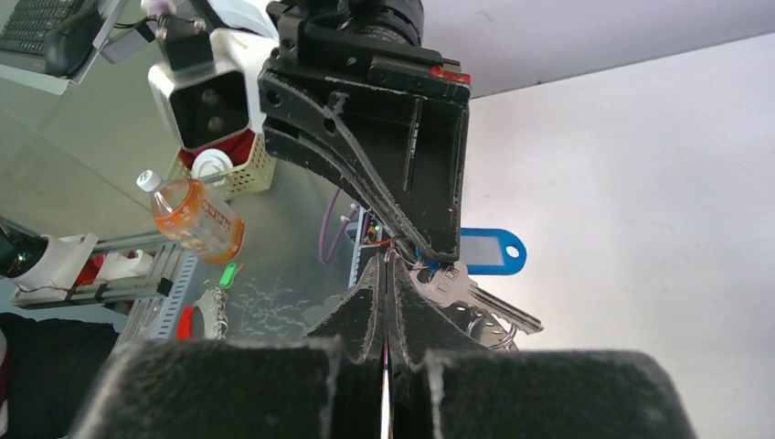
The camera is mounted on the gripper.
To bring the light-tagged key located at column 451, row 288 into the middle of the view after focusing on the bottle located at column 195, row 217, should I tell the operator to pan right or left?
1: right 2: left
1
Which direction should a lid resting on the light-tagged key located at column 451, row 288 be shifted in the image to cover the bottle located at column 195, row 217 instead, left or right?
1: left 2: right
1
Does the light-tagged key located at column 451, row 288 fall short of being as close to the camera as the bottle located at column 195, row 217?
1: yes 2: no
2
Suppose a laser rangefinder on the camera measures both. Which reflection returns later, the bottle located at column 195, row 217 or the light-tagged key located at column 451, row 288?
1: the bottle 2: the light-tagged key
1
If the robot grabbed at the view's centre and missed the basket located at column 249, row 177, which way should the next attempt move, left or right?
1: left 2: right
1
Swinging the camera to the left, is the basket located at column 249, row 177 lost from view later or earlier than the middle of the current shot?
1: earlier 2: later
2
